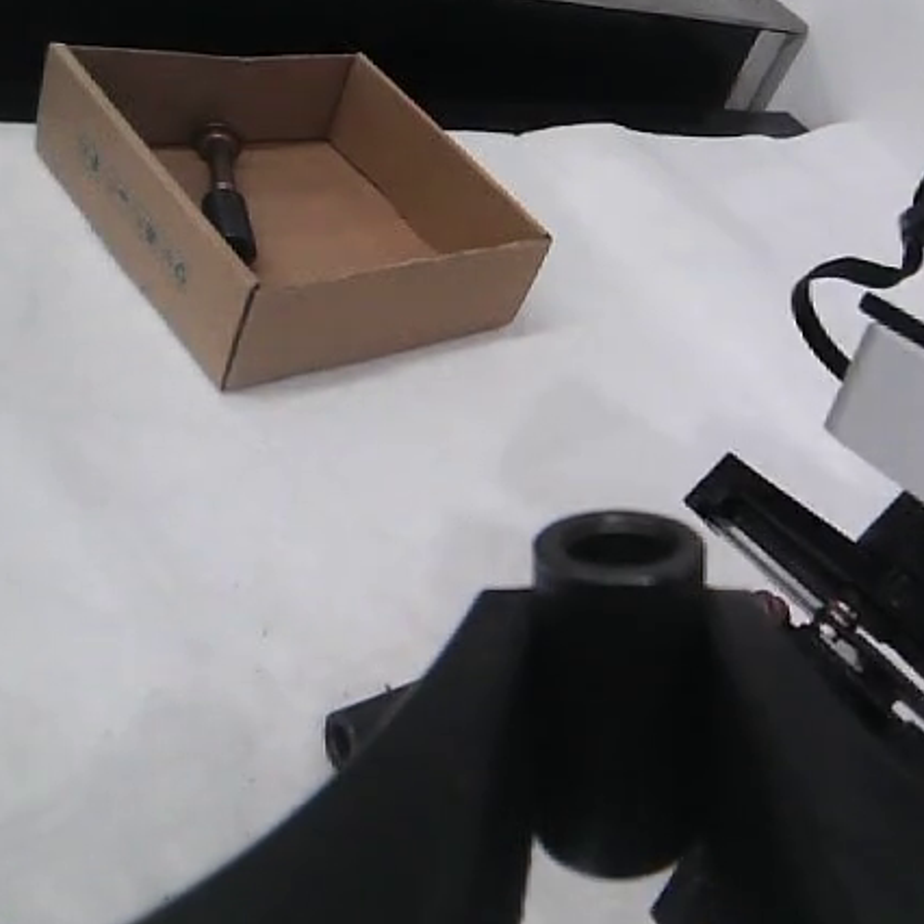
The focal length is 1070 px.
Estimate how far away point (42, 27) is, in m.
0.492
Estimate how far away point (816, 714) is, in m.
0.088
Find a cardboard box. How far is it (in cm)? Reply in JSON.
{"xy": [393, 244], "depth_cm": 49.8}
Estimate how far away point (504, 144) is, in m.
0.623
